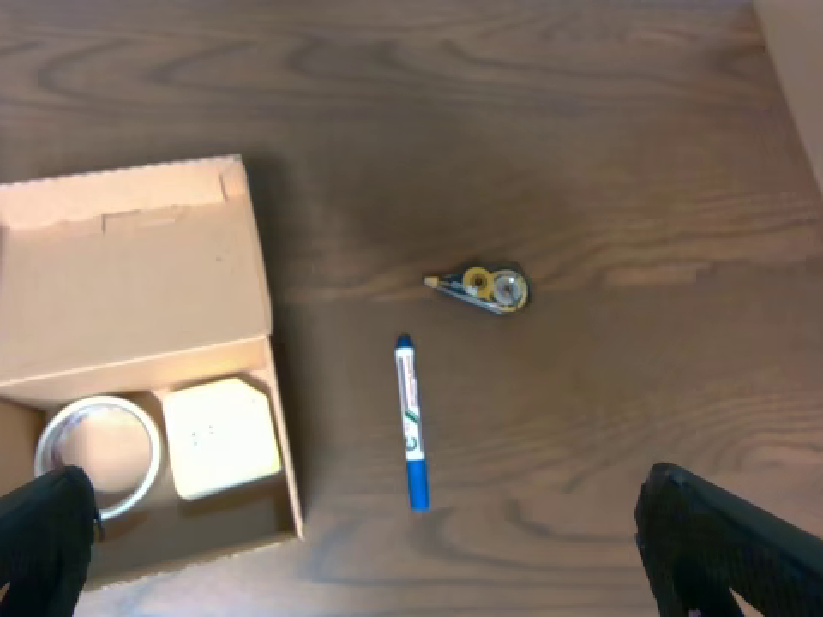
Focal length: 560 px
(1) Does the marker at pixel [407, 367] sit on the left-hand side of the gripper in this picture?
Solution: No.
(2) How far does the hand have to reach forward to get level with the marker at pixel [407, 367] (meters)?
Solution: 0.336
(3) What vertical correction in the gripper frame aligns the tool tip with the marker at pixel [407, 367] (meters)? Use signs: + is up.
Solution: -0.172
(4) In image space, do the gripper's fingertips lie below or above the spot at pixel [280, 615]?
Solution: Above.
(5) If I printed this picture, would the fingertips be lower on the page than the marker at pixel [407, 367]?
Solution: Yes.
